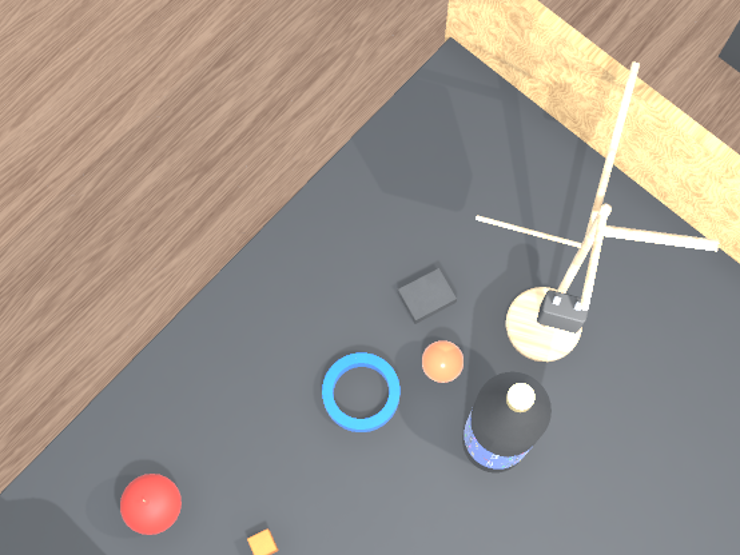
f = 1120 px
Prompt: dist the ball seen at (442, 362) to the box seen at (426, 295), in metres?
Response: 0.11 meters

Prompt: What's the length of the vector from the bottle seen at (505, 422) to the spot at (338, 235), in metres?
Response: 0.46 meters

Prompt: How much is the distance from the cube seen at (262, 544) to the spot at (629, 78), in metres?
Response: 0.74 meters

